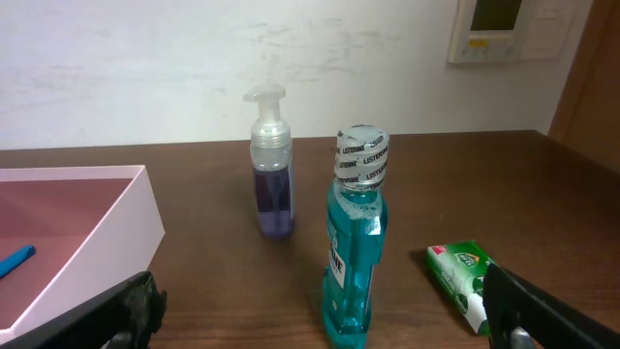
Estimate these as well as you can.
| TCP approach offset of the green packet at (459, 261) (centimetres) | 16.2 |
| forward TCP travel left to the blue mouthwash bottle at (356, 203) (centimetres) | 9.4 |
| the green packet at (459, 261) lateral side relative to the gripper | right |
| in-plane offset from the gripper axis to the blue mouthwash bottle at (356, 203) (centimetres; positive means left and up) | -2.9, -2.4 |
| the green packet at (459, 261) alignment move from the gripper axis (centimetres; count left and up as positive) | -14.2, -12.5 |
